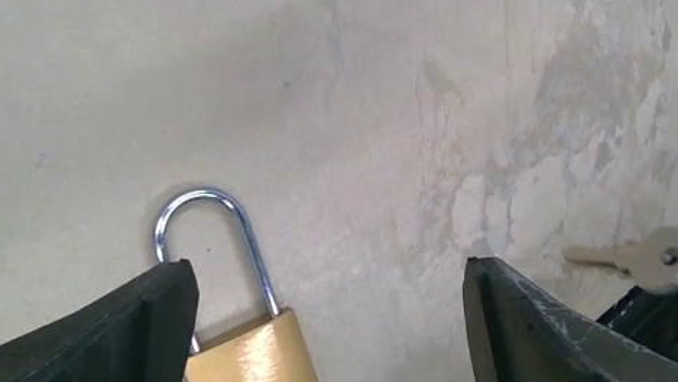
If the gripper picked up the brass padlock @ column 250, row 376, would it bring it closer to the camera or farther from the camera to place it at the key @ column 668, row 239?
Answer: closer
to line up with the key @ column 668, row 239, should the gripper go left or right?
Answer: right
When the key @ column 668, row 239 is moved to the brass padlock @ column 250, row 376, is the motion up or down in the image?
Answer: down
